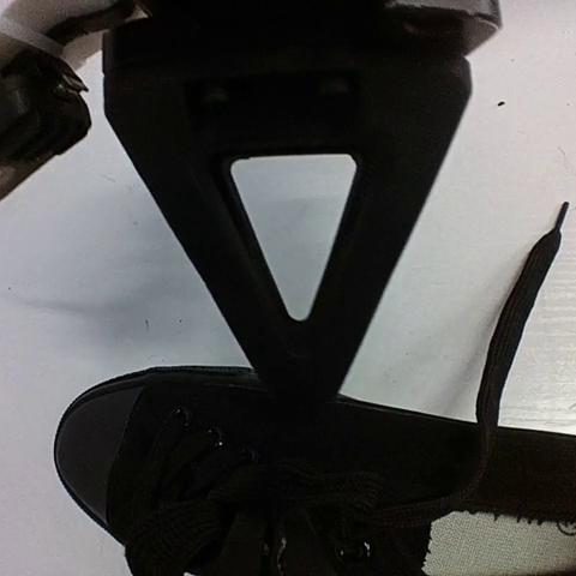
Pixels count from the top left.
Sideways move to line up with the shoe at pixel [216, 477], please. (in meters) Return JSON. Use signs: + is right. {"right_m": -0.020}
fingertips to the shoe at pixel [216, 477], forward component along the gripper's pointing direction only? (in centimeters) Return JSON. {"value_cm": 2.2}
